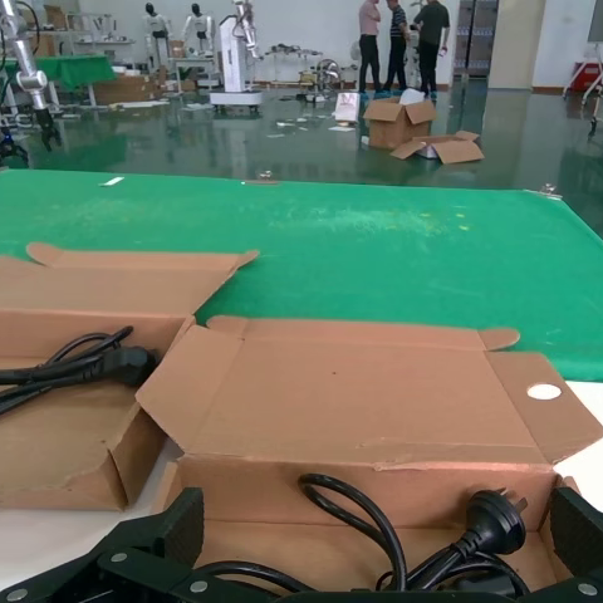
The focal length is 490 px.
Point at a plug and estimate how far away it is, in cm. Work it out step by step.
Position in the image: (494, 521)
Edge pixels: (495, 553), (497, 491)
Apparent size = √((497 − 495)² + (553 − 491)²) = 62 px
Actual size ≈ 3.4 cm
Depth = focal length × actual size ÷ apparent size = 490 × 3.4 ÷ 62 = 26.9 cm
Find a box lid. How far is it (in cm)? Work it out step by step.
Position in the image: (383, 395)
Edge pixels: (146, 384), (582, 404)
Apparent size = √((582 − 146)² + (404 − 384)²) = 436 px
Actual size ≈ 31.2 cm
Depth = focal length × actual size ÷ apparent size = 490 × 31.2 ÷ 436 = 35.1 cm
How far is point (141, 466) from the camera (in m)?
0.343
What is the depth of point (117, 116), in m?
5.468
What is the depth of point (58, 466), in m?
0.356
